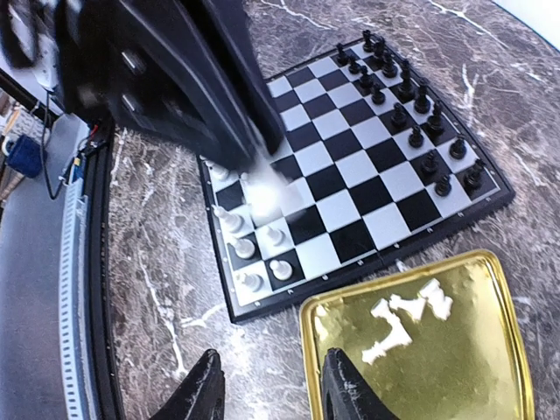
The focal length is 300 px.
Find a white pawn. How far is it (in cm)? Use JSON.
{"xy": [283, 270], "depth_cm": 24.9}
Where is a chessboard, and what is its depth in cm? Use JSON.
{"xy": [389, 174], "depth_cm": 25.8}
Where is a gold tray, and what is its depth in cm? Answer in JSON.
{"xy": [464, 367], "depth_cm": 18.1}
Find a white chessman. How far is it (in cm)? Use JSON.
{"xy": [413, 306], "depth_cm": 21.5}
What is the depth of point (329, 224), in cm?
26.0
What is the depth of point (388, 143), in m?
0.27
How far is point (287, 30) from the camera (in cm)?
44.0
